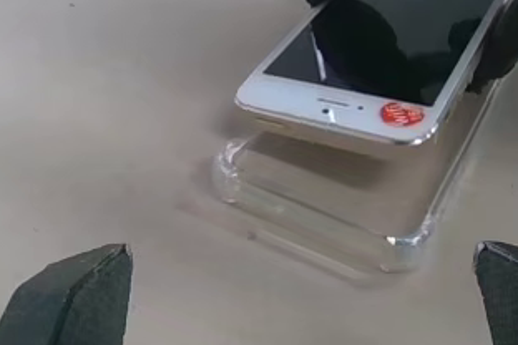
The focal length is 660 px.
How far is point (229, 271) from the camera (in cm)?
15.7
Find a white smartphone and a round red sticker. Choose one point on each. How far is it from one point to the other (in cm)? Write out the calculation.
White smartphone: pixel (367, 77), depth ≈ 17.7 cm
Round red sticker: pixel (400, 115), depth ≈ 16.2 cm
Gap across the image ≈ 1.4 cm
Depth gap = 17.7 − 16.2 = 1.5 cm
Total distance = √(gap across the image² + depth gap²) = √(1.4² + 1.5²) = 2.1 cm
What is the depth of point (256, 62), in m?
0.216
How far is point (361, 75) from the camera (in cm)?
17.7
